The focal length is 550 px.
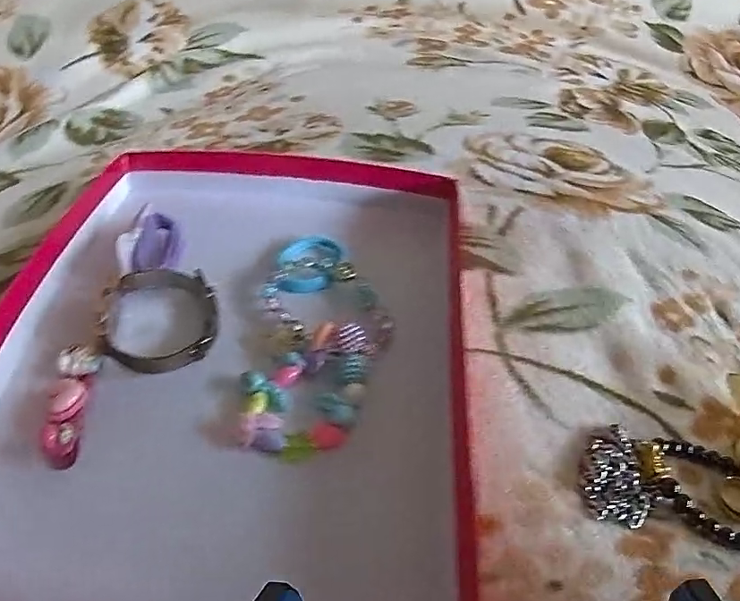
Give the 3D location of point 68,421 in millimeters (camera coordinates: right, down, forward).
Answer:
(-134, 43, 214)

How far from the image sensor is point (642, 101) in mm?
560

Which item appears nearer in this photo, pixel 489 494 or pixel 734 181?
pixel 489 494

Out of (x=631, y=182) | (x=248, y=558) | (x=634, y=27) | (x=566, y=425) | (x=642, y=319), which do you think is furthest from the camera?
(x=634, y=27)

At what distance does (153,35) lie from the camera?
496mm

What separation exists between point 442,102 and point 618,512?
396 mm

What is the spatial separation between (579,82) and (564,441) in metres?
0.47

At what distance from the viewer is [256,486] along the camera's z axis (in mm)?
209

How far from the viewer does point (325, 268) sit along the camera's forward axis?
0.997ft

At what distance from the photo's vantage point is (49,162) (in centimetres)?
42.3

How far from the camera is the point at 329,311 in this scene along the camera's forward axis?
28.5 centimetres

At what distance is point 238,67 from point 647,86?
46.0 centimetres

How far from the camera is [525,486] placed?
213mm

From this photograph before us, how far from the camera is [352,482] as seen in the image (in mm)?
212

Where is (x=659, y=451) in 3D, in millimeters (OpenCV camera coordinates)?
(131, 65, 221)

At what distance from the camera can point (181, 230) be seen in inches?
12.98

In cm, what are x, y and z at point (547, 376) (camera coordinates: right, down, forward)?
(8.7, 3.6, 26.2)

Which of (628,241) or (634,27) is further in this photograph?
(634,27)

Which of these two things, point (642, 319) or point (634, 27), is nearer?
point (642, 319)

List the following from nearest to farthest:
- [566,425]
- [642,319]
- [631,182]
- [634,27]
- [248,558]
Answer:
[248,558] → [566,425] → [642,319] → [631,182] → [634,27]

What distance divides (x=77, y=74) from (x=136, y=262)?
1.110 ft

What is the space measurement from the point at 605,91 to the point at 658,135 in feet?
0.30

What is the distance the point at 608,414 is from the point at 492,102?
1.153ft
